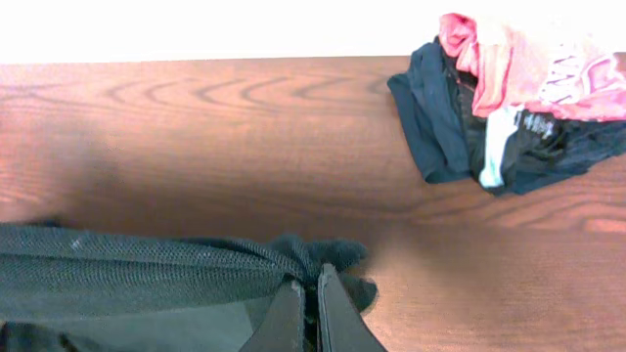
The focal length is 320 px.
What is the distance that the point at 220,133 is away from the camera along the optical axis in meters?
0.561

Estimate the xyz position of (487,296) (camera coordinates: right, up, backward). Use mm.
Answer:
(219, -151, -388)

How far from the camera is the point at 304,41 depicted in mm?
601

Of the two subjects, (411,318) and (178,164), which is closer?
(411,318)

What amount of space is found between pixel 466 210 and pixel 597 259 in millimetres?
160

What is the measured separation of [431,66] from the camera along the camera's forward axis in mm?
468

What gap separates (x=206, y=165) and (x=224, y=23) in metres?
0.270

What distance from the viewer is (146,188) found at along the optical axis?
20.41 inches

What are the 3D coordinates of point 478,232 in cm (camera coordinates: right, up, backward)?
(22.9, -7.8, -42.8)

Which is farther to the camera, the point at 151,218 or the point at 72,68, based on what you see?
the point at 72,68

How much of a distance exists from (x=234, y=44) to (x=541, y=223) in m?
0.596

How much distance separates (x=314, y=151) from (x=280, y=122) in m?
0.088

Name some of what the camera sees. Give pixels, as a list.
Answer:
- shirt [128, 269]

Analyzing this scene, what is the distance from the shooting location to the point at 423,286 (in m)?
0.402

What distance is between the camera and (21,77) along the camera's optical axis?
27.57 inches

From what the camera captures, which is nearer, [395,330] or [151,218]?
[395,330]

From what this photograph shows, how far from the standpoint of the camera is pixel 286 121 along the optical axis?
55.8 cm

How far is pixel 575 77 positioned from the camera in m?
0.418
